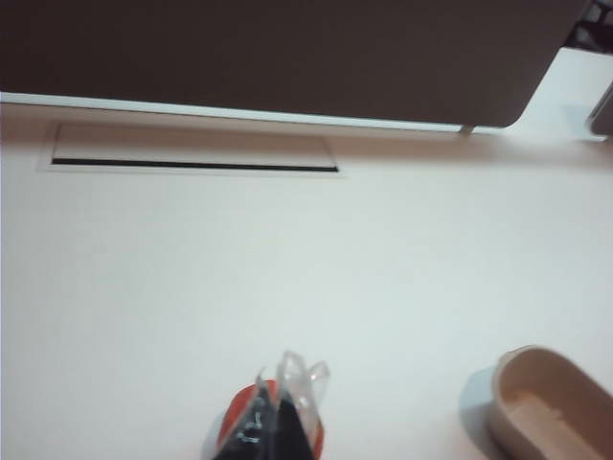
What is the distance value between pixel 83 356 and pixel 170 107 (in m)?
0.435

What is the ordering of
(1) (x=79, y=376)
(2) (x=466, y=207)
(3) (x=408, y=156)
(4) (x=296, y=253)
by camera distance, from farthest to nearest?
1. (3) (x=408, y=156)
2. (2) (x=466, y=207)
3. (4) (x=296, y=253)
4. (1) (x=79, y=376)

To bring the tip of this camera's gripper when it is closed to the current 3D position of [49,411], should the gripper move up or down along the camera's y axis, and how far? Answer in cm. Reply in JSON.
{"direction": "down", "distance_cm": 9.4}

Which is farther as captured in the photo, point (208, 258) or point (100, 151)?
point (100, 151)

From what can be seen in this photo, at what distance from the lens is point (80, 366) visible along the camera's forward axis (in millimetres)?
348

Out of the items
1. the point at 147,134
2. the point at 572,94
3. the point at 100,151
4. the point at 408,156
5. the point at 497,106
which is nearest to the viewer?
the point at 100,151

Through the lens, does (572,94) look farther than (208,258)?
Yes

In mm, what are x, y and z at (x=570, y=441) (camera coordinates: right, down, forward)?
(229, 189, 390)

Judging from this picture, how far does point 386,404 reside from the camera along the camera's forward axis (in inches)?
14.97

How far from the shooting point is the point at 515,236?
0.625 m

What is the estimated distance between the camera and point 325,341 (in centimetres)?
41.6

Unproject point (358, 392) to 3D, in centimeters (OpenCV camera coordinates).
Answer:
(3.9, 14.2, 38.4)

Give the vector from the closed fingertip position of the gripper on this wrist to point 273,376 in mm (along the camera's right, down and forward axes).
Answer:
(-26, 88, 282)

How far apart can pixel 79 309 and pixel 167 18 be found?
380 mm

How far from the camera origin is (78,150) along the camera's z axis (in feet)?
1.811

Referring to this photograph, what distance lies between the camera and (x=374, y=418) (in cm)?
36.8

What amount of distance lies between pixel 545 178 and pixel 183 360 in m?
0.699

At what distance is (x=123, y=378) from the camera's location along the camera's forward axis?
34.9 centimetres

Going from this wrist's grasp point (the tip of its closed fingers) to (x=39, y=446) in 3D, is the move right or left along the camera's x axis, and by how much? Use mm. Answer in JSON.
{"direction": "left", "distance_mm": 181}

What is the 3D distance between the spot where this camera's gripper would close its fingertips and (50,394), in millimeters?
311

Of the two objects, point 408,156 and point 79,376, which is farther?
point 408,156

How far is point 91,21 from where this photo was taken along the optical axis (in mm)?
538

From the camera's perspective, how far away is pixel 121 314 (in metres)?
0.391

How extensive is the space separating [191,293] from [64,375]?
0.124 meters

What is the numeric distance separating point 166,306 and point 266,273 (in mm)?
108

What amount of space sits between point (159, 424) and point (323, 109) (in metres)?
0.537

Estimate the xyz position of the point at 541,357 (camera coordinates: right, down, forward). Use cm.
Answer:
(21.0, 11.7, 40.4)
